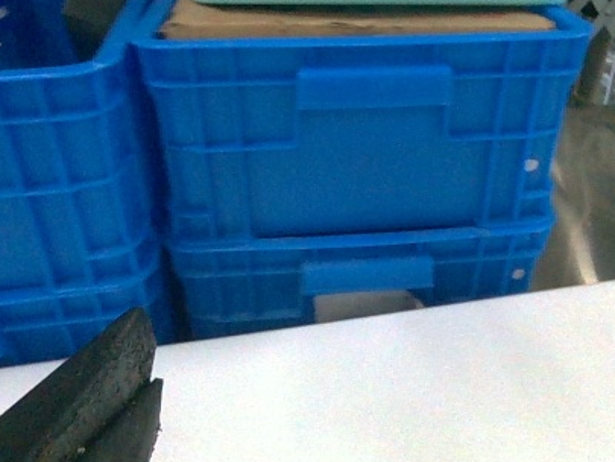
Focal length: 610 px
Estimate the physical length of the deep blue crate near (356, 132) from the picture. 29.2 cm
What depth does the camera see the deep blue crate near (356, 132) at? 43.5 cm
